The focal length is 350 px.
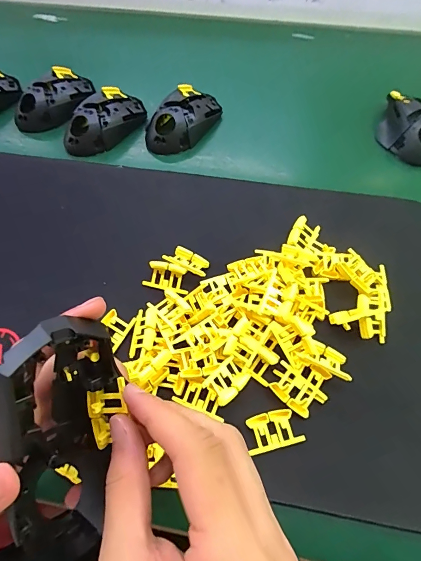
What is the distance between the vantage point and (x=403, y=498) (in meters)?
0.269

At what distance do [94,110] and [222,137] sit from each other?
17.07 inches

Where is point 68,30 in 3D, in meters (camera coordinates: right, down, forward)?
(-0.256, -0.451, 0.599)

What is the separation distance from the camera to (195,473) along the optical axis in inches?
5.61

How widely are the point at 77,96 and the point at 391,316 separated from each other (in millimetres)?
457

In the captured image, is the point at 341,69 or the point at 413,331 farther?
the point at 341,69

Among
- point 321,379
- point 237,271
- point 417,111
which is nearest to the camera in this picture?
point 321,379

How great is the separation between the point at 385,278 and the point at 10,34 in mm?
721

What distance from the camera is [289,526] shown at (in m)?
0.262

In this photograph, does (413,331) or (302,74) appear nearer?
(413,331)

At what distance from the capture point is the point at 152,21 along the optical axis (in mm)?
599

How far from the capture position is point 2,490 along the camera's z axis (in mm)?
136

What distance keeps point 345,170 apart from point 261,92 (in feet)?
0.896

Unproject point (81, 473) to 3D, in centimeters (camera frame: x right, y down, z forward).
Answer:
(-7.4, 11.0, 19.9)

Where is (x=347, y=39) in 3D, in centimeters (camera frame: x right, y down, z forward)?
(23.8, -42.1, 61.0)

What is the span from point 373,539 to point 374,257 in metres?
0.227

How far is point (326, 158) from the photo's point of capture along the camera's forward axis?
0.816 meters

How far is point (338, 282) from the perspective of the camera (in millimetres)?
336

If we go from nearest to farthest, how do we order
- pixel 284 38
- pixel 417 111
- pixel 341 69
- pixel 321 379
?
pixel 321 379 < pixel 417 111 < pixel 284 38 < pixel 341 69

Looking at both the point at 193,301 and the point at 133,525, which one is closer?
the point at 133,525

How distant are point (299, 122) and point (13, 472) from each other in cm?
79.3

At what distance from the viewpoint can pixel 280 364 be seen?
11.66 inches

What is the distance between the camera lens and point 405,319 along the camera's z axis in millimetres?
322
